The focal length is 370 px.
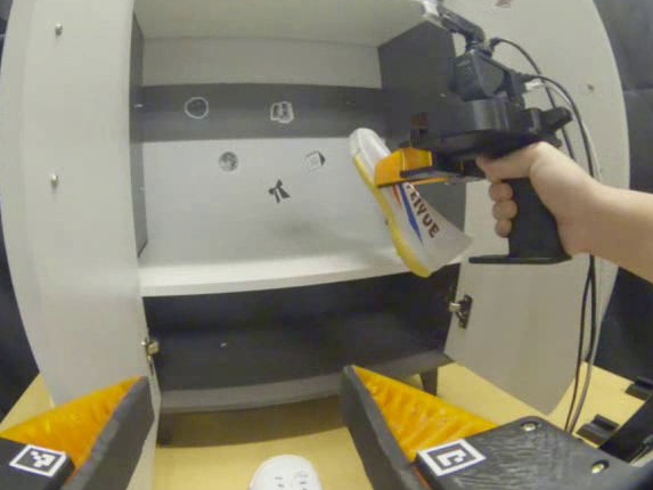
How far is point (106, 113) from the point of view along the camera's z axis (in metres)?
0.25

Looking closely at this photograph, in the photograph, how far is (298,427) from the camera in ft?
1.74

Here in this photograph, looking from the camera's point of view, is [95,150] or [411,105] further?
[411,105]

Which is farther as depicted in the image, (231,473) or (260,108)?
(260,108)

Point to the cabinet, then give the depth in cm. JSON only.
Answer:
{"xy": [259, 127], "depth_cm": 57.7}

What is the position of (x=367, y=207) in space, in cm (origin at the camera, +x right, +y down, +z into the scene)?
(7.9, -7.8, 68.8)

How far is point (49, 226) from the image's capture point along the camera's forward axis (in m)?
0.15

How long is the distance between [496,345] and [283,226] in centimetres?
42.2

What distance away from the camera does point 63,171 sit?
0.549ft

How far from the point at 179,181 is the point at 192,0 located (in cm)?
33.3

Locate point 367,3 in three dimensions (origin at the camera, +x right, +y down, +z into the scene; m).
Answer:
(0.085, -0.396, 0.430)

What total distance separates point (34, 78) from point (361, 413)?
8.73 inches

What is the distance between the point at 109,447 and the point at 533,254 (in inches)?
11.17

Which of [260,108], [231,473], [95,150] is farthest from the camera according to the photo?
[260,108]

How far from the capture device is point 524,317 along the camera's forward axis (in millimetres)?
425

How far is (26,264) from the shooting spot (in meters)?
0.13

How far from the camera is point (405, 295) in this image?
69.6 centimetres

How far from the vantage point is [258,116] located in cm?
57.1
